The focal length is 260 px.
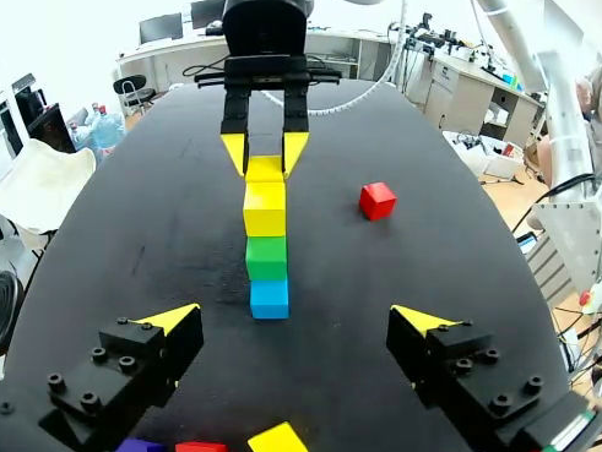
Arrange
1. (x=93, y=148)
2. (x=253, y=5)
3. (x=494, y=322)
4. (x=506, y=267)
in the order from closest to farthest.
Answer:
(x=253, y=5), (x=494, y=322), (x=506, y=267), (x=93, y=148)

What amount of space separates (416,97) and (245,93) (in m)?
2.395

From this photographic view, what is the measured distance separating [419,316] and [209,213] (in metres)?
0.267

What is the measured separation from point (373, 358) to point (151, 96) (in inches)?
94.41

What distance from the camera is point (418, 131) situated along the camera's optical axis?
471 millimetres

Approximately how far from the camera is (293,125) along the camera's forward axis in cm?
20.5

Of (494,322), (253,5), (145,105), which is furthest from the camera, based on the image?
(145,105)

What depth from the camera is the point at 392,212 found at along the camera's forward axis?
31.2 cm

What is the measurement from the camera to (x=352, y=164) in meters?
0.377

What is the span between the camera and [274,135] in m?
0.427

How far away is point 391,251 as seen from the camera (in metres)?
0.272

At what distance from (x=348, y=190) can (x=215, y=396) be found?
0.283 metres

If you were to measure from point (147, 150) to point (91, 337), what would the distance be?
343 mm

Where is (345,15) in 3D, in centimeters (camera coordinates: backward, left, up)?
(-204.9, -49.4, 224.1)

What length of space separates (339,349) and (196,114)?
52.2 cm

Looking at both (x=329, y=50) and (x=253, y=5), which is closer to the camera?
(x=253, y=5)

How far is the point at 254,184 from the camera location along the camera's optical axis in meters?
0.204

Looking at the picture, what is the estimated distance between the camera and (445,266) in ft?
0.847

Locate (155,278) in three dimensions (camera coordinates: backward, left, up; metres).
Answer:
(-0.234, 0.151, -0.056)

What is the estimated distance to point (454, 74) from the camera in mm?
1418

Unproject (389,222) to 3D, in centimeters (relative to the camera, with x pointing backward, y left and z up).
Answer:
(-30.0, -10.7, 0.4)

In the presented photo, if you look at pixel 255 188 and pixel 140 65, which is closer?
pixel 255 188

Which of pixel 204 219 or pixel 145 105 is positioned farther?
pixel 145 105
